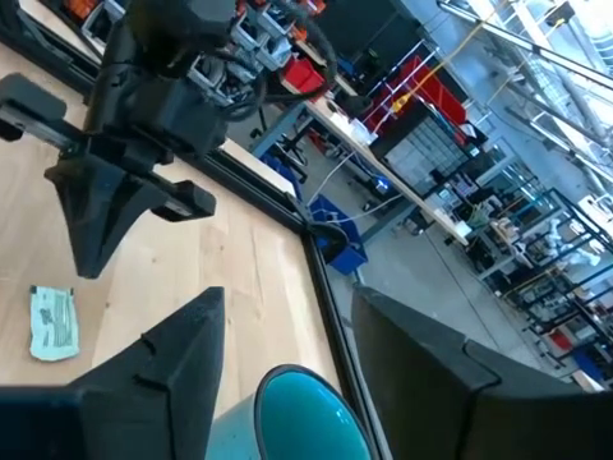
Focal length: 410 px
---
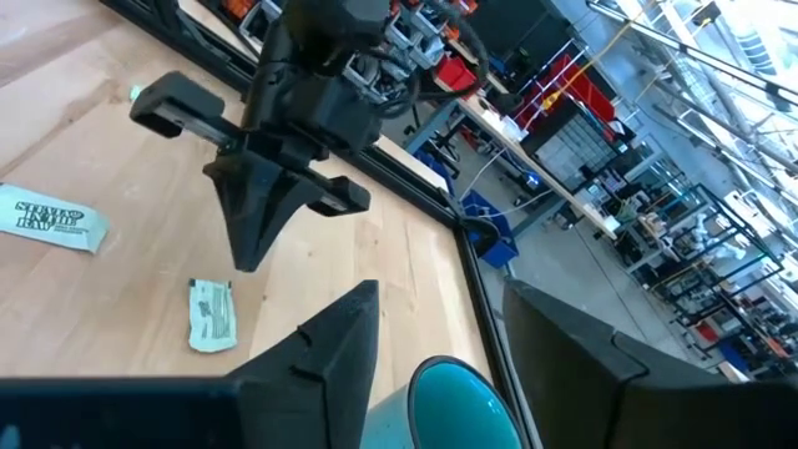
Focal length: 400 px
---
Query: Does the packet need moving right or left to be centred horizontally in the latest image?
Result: right
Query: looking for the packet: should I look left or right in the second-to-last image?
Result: left
